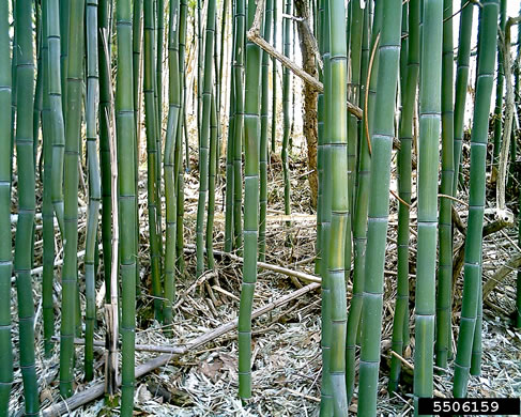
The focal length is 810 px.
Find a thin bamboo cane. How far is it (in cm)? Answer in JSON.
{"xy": [212, 181], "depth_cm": 453.6}
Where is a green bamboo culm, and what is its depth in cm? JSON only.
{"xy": [229, 154], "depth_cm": 453.3}
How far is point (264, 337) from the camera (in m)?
4.154
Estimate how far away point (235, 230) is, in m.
4.803
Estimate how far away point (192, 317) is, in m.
4.322
